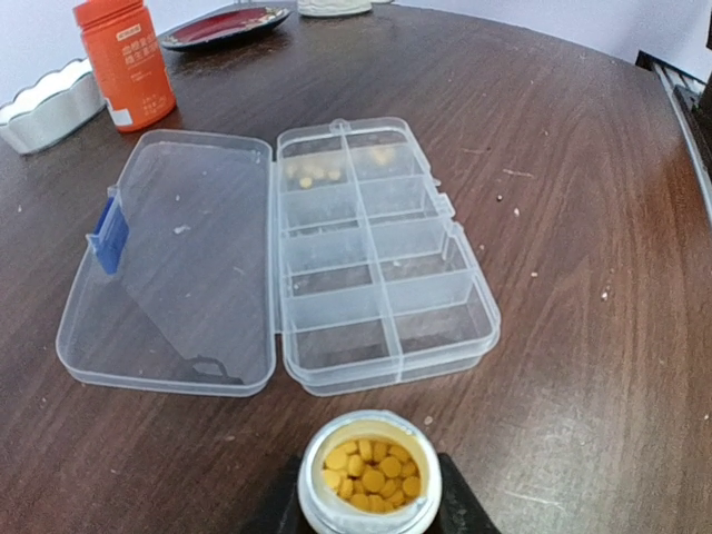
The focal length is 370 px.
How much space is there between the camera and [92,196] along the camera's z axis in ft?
0.61

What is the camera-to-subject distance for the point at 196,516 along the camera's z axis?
0.09 metres

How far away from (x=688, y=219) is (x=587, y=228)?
0.268 feet

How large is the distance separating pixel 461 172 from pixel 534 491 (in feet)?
0.48

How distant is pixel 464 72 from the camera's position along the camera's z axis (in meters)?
0.26

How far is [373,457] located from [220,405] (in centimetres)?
6.7

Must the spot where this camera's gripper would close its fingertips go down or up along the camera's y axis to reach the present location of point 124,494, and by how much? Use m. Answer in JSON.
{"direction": "down", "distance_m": 0.017}

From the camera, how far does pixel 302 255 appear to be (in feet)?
0.44

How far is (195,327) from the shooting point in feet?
0.42

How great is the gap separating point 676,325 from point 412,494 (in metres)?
0.14

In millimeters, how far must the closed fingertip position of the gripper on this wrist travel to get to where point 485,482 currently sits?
34

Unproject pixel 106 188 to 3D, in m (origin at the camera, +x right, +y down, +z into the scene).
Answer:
(-0.160, -0.055, 0.189)

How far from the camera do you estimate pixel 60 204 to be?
0.18m

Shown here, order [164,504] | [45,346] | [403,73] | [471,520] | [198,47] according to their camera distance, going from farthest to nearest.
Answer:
[198,47] → [403,73] → [45,346] → [164,504] → [471,520]

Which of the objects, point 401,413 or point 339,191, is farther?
point 339,191

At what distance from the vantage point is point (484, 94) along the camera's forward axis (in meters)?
0.24

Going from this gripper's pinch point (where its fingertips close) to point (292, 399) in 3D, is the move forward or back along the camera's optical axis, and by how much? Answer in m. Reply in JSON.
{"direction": "forward", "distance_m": 0.019}

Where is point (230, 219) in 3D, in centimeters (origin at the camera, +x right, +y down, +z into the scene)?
(-6.2, -2.7, 16.3)

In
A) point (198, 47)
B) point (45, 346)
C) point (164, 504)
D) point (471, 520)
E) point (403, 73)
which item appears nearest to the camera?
point (471, 520)

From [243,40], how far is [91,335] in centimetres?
36.4

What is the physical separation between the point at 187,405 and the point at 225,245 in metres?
0.07

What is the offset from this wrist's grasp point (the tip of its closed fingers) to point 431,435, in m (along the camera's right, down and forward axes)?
(0.018, -0.006, 0.010)

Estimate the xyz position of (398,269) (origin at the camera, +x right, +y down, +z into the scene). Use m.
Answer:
(0.012, -0.003, 0.138)

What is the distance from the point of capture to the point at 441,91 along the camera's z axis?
24.0 centimetres

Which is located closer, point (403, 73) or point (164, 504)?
point (164, 504)

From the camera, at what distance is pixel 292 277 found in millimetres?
135

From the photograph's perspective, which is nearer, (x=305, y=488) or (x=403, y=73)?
(x=305, y=488)
